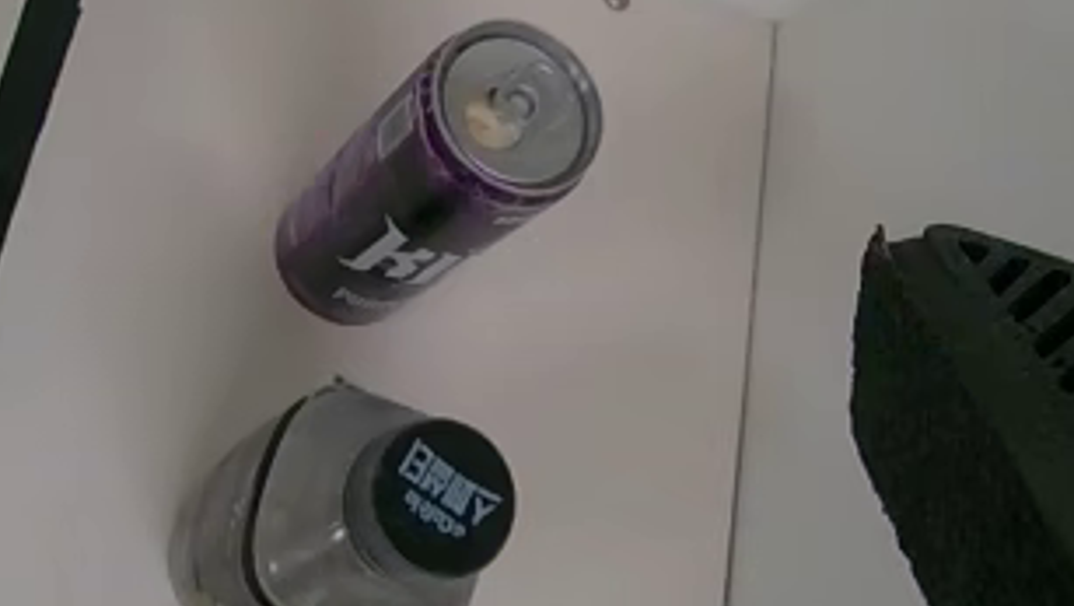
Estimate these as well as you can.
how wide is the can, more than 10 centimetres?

No.

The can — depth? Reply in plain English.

Along the camera's viewing axis, the can is 39.5 centimetres out.

